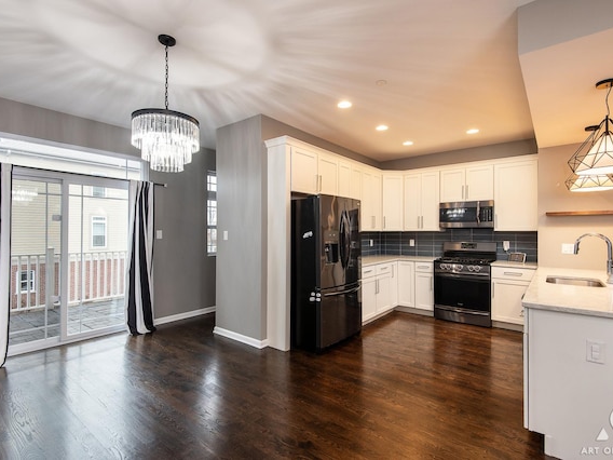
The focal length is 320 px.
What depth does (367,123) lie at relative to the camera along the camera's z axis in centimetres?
397

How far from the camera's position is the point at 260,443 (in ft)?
6.60

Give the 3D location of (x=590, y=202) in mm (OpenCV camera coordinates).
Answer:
(3321, -322, 3640)

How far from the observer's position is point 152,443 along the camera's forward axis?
202cm

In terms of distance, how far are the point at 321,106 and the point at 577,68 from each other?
85.4 inches

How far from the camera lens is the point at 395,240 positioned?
5890 millimetres

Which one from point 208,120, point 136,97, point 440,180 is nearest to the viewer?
point 136,97

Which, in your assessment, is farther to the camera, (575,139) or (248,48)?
(575,139)

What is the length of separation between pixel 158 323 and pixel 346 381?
9.94 feet

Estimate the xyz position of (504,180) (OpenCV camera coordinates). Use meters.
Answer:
(2.83, -0.70, 4.48)

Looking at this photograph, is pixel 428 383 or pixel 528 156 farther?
pixel 528 156

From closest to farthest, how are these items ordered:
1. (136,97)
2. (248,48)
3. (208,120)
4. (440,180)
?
(248,48) → (136,97) → (208,120) → (440,180)

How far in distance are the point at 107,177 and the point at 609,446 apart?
17.0ft

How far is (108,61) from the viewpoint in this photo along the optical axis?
258 cm

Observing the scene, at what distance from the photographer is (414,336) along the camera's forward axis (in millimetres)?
4010

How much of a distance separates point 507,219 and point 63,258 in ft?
19.0

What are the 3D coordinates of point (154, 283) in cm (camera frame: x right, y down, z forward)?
(-214, 75, 456)

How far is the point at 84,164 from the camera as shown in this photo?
4014mm

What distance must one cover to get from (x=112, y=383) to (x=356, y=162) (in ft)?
12.5

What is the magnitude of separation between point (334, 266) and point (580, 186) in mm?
2531

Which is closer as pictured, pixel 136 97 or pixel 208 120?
pixel 136 97

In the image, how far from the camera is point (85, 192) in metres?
4.04

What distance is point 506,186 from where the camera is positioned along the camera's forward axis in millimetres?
4466
